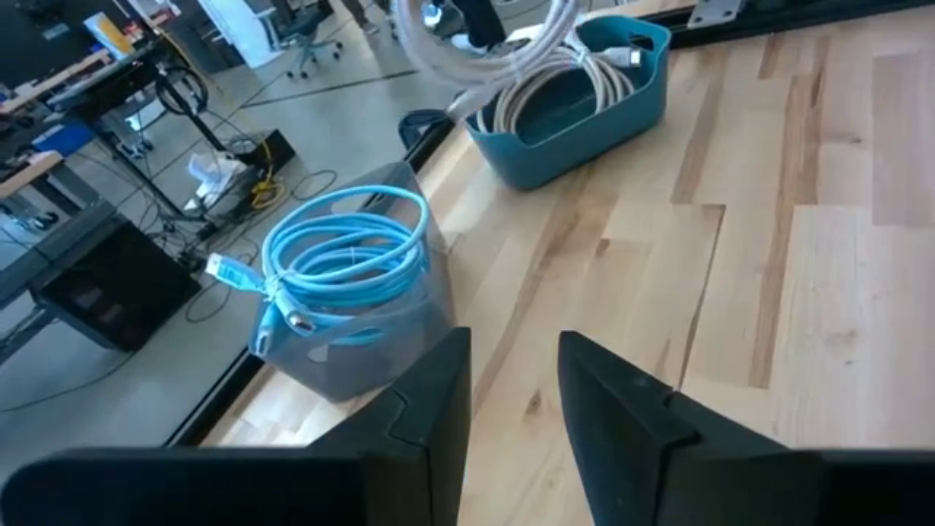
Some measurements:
> Side offset from my fingertips to the translucent grey bin @ <339, 370>?
My estimate is 108 mm left.
> To center the teal bin @ <563, 136> on the gripper's axis, what sideways and vertical motion is required?
73 mm right and 20 mm up, roughly.
> In the wrist camera, up or down from the end effector centerline, how far is the translucent grey bin @ <339, 370>?
It's 134 mm down.
> How much distance separates the camera from the teal bin @ <563, 136>?
About 435 mm from the camera.
> How much approach distance remains between the fingertips and the translucent grey bin @ <339, 370>?
Roughly 203 mm ahead of the tips.
